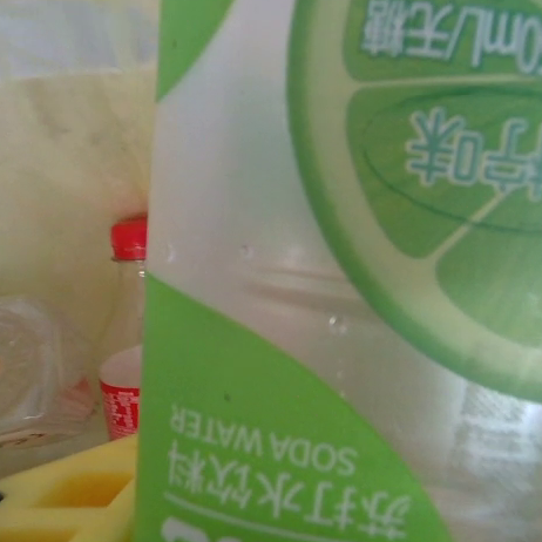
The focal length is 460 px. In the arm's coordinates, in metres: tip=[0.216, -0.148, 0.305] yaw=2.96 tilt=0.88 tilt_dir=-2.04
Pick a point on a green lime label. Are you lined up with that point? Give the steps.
Green lime label: pixel (429, 276)
Going straight down, the gripper lands at: (338, 439)
Error right in the image ≈ -0.006 m (measured in the arm's xy plane; from this camera angle, the point appears right of the landing spot)
Error up in the image ≈ 0.017 m
Image right, in the arm's axes = (cos(yaw), sin(yaw)) = (cos(2.96), sin(2.96)) = (-0.984, 0.181)
Image up, in the arm's axes = (-sin(yaw), cos(yaw)) = (-0.181, -0.984)
Move = error right * image right + error up * image up = -0.006 * (-0.984, 0.181) + 0.017 * (-0.181, -0.984) = (0.003, -0.018) m
Goal = tip + move = (0.216, -0.148) + (0.003, -0.018) = (0.219, -0.166) m
Distance to move = sqrt(0.003^2 + (-0.018)^2) = 0.018 m
Lined up (within 0.02 m)? 0.018 < 0.02, so yes
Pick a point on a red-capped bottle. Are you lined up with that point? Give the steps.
Red-capped bottle: pixel (127, 243)
Going straight down, the gripper lands at: (338, 439)
Error right in the image ≈ -0.064 m
Error up in the image ≈ 0.097 m
Image right, in the arm's axes = (cos(yaw), sin(yaw)) = (cos(2.96), sin(2.96)) = (-0.984, 0.181)
Image up, in the arm's axes = (-sin(yaw), cos(yaw)) = (-0.181, -0.984)
Move = error right * image right + error up * image up = -0.064 * (-0.984, 0.181) + 0.097 * (-0.181, -0.984) = (0.045, -0.107) m
Goal = tip + move = (0.216, -0.148) + (0.045, -0.107) = (0.261, -0.255) m
Distance to move = sqrt(0.045^2 + (-0.107)^2) = 0.116 m
Lined up (within 0.02 m)? 0.116 >= 0.02, so no
